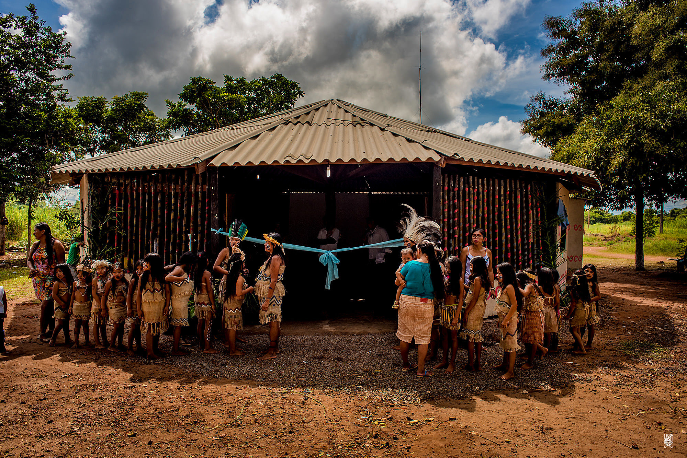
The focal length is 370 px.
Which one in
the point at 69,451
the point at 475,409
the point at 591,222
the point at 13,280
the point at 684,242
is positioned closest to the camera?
the point at 69,451

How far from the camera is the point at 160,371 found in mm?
4195

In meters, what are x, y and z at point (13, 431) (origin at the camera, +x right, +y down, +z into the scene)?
(-2.68, 1.65, 2.98)

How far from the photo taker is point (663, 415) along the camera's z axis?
3.35m

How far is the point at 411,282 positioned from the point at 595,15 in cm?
1696

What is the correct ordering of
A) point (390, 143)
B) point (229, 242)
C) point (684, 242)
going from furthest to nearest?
point (684, 242) → point (390, 143) → point (229, 242)

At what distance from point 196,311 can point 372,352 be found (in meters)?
2.36

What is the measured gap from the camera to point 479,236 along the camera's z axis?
4.96 meters

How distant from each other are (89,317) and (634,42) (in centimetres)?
1760

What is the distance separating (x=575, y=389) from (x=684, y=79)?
11924mm

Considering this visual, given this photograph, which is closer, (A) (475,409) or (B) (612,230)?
(A) (475,409)

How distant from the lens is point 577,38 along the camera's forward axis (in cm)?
1577

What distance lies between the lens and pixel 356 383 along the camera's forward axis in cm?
395

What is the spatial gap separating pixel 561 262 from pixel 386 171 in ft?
14.2

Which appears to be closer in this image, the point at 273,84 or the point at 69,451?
the point at 69,451

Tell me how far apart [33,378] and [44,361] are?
57cm

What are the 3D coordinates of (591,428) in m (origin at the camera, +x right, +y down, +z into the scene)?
(2.10, 1.69, 3.11)

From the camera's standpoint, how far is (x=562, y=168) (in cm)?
624

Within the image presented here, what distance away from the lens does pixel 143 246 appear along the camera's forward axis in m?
6.44

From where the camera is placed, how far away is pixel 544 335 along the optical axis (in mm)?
5035

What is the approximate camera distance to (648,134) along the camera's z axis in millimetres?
9891

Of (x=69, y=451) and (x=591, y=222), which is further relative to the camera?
(x=591, y=222)

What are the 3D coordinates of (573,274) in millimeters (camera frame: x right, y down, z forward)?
(3034, 608, 4844)
